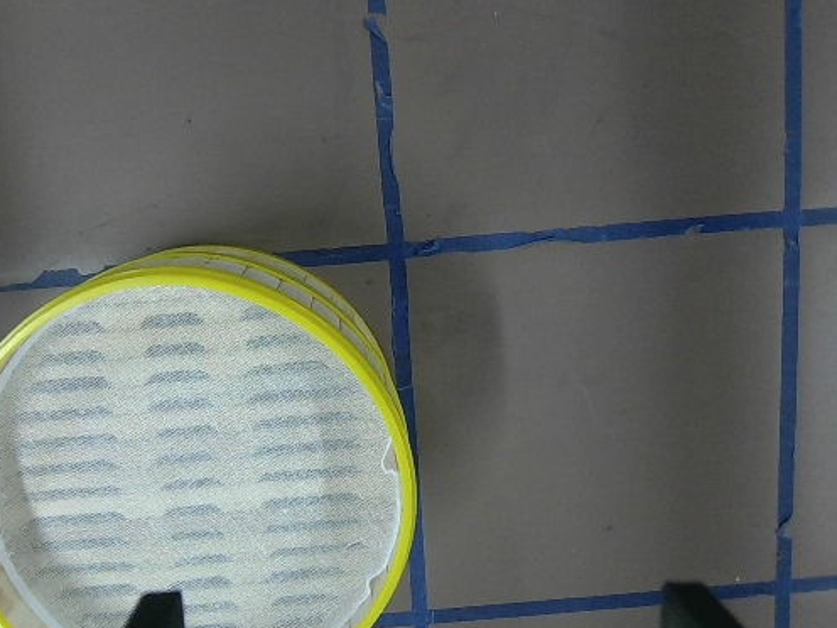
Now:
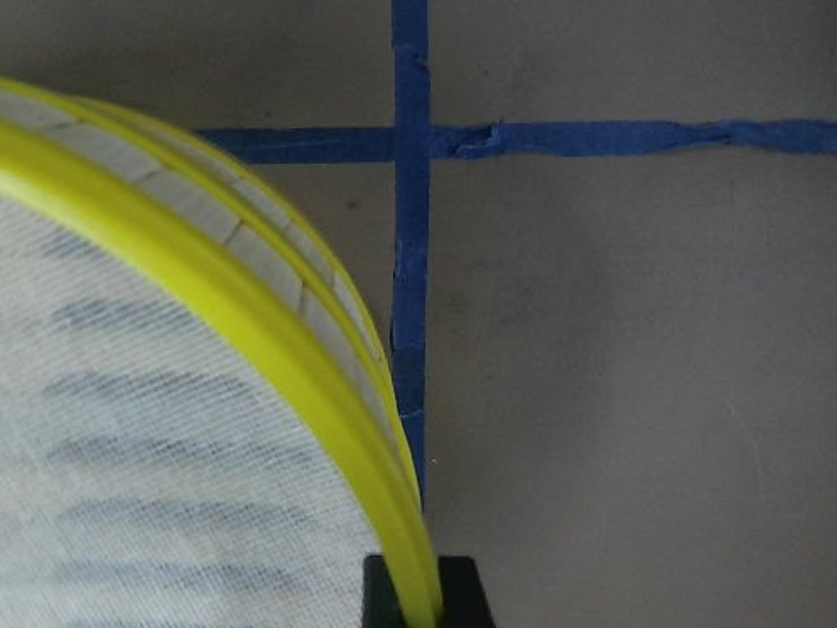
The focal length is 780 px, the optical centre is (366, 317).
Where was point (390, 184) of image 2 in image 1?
[387, 271]
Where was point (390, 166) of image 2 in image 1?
[386, 262]
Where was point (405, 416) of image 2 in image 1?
[401, 388]
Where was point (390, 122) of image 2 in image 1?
[385, 241]
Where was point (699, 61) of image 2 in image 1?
[531, 203]
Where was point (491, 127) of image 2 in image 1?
[434, 240]
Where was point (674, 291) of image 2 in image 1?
[533, 315]
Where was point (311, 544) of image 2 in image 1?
[362, 429]
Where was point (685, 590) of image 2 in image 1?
[561, 476]
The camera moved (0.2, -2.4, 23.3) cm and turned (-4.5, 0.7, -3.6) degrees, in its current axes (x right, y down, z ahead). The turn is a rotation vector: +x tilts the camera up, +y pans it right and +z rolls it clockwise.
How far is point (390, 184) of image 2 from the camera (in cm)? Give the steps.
Same point in image 1: (387, 271)
Lens distortion: small
With the camera's turn undone = (387, 271) rotated by (4.5, -0.7, 3.6) degrees = (382, 210)
Parallax in y = 210 - 184 = 26 px
Pixels from centre = 210 - 317 = -107 px
Depth = (focal length * move down - pixels from centre * move ahead) / parallax = (780 * (-2.4) - (-107) * 23.3) / 26 = (-1872 - (-2493.1)) / 26 = 621.1 / 26 = 23.9 cm
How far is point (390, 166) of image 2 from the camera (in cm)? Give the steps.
Same point in image 1: (386, 262)
Lens distortion: small
With the camera's turn undone = (386, 262) rotated by (4.5, -0.7, 3.6) degrees = (382, 201)
Parallax in y = 201 - 166 = 35 px
Pixels from centre = 201 - 317 = -116 px
Depth = (focal length * move down - pixels from centre * move ahead) / parallax = (780 * (-2.4) - (-116) * 23.3) / 35 = (-1872 - (-2702.8)) / 35 = 830.8 / 35 = 23.7 cm
